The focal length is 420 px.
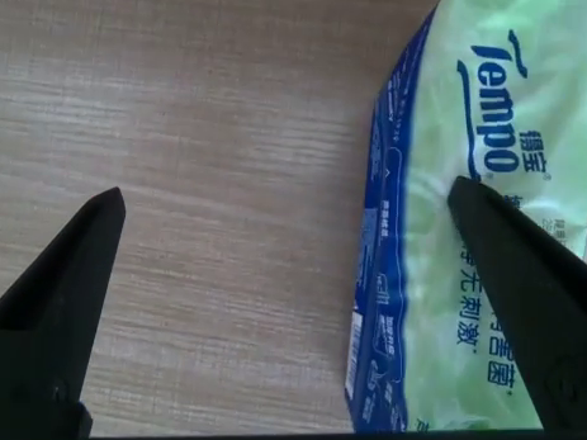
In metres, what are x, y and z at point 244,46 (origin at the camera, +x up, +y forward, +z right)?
(0.089, 0.211, -0.026)

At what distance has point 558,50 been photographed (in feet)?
0.374

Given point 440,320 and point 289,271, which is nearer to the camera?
point 440,320

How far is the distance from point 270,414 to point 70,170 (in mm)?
162

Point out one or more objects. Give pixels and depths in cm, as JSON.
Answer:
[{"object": "tissue pack", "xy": [441, 145], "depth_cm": 11.7}]

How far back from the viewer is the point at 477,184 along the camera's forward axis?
0.110m

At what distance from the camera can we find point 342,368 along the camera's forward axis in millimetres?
213

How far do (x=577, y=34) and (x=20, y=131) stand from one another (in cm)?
23.3

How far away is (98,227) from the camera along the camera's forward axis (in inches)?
3.87

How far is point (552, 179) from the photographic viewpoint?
116 millimetres

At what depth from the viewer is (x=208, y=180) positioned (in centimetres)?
20.9

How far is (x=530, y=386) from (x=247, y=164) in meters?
0.154

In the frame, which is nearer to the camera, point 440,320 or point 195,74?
point 440,320

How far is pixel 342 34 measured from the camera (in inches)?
8.46

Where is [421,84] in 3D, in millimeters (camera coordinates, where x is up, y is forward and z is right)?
(38, 121, 36)

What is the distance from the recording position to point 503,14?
0.112 meters

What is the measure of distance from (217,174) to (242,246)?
39 mm

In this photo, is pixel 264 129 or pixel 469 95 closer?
pixel 469 95
